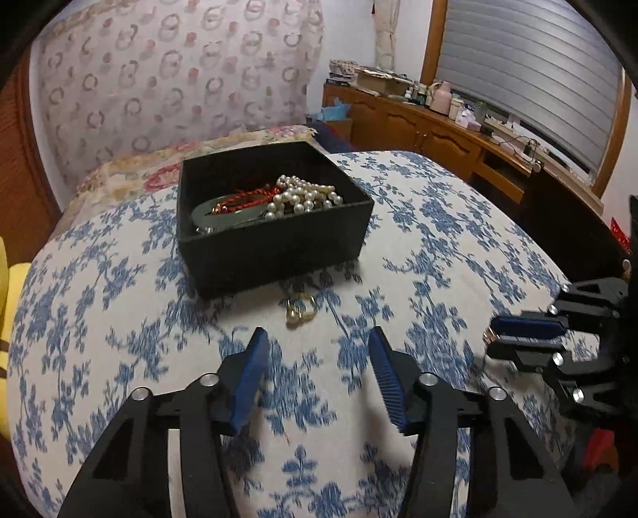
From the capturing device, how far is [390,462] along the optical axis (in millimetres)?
101

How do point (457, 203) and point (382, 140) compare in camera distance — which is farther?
point (382, 140)

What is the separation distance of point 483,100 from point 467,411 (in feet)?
6.304

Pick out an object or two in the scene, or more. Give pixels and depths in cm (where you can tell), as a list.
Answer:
- black jewelry box (275, 247): 15.1 cm
- gold pearl ring (300, 310)

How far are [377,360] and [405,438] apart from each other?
0.194ft

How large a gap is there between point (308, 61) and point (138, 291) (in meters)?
2.200

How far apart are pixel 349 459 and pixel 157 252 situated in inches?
8.53

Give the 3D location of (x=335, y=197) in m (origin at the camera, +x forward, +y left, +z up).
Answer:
(0.194, -0.014, 0.061)

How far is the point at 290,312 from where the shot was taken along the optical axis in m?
0.156

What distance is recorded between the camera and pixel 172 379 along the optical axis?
0.391 ft

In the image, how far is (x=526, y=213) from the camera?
0.558 metres

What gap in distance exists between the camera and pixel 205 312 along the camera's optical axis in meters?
0.154

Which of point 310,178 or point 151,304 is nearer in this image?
point 151,304

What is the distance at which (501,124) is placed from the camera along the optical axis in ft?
3.415

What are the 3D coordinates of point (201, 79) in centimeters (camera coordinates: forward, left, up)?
(123.8, 86.4, 142.2)

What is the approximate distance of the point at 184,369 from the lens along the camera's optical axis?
0.411 ft

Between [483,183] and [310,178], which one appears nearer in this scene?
[310,178]

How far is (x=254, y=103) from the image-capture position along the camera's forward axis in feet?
5.237
